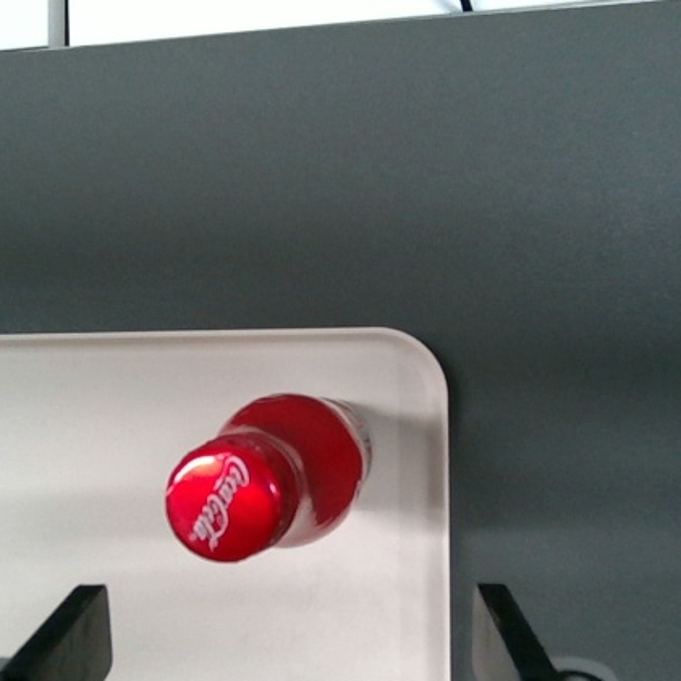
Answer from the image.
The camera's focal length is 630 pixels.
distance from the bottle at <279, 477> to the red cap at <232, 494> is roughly 1.3 centimeters
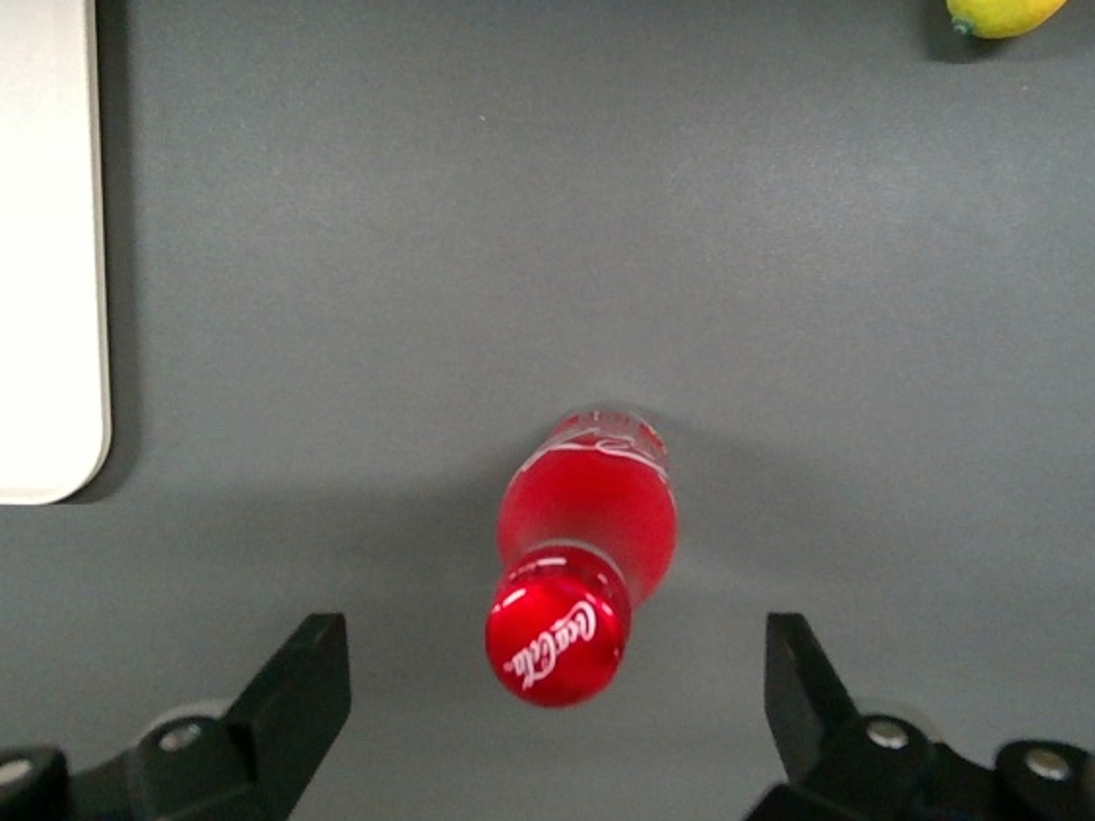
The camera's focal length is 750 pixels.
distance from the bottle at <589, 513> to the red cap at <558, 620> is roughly 4.3 centimeters
